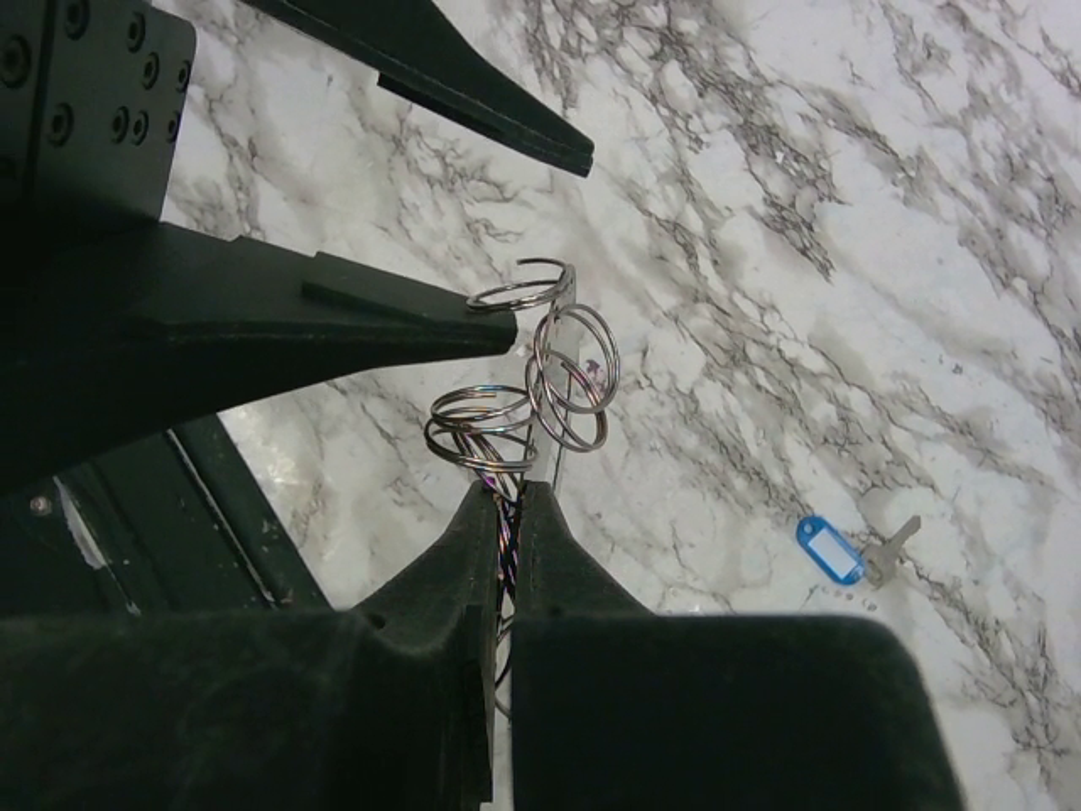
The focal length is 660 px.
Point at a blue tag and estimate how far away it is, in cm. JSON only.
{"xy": [828, 548], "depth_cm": 40.9}
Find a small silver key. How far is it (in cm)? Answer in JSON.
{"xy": [880, 558], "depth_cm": 41.3}
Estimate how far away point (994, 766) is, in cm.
40.1
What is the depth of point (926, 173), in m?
0.46
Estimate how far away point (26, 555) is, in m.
0.37
